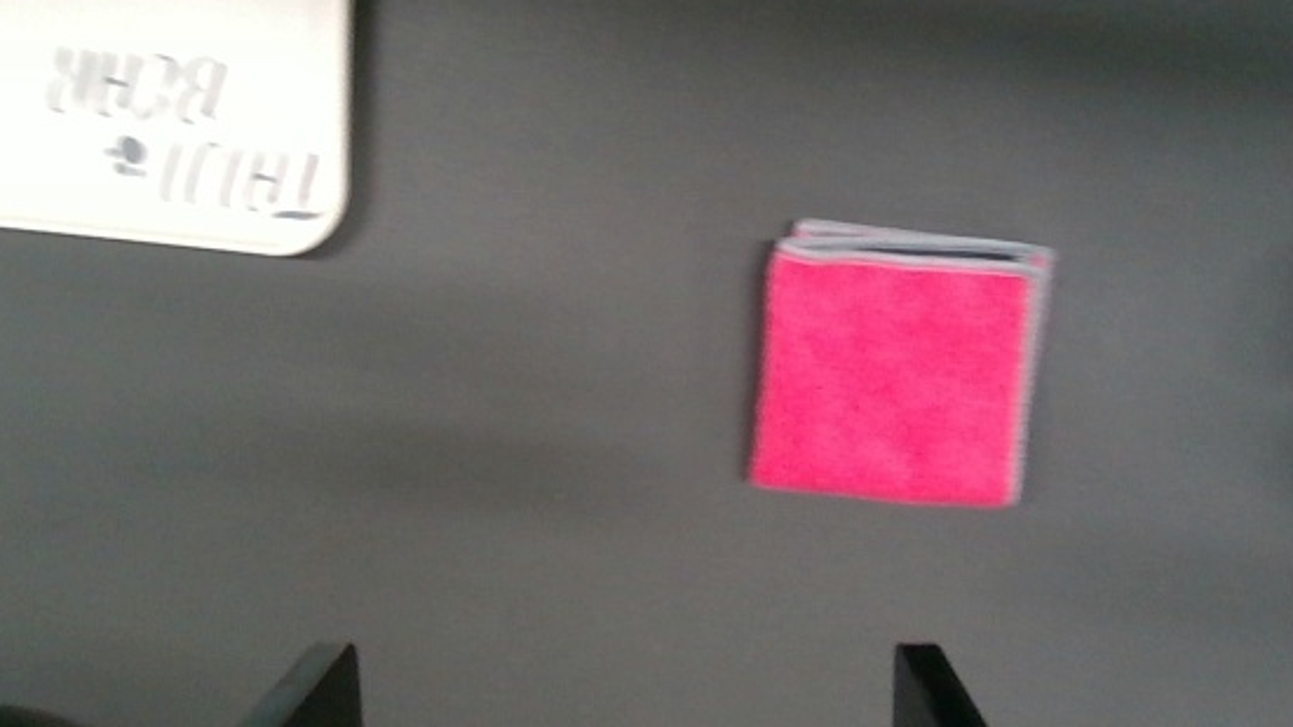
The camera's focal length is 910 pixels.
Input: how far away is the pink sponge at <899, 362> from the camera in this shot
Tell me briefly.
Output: Seen from the camera, the pink sponge at <899, 362> lies at a depth of 0.404 meters.
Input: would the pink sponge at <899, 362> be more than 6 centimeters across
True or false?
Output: true
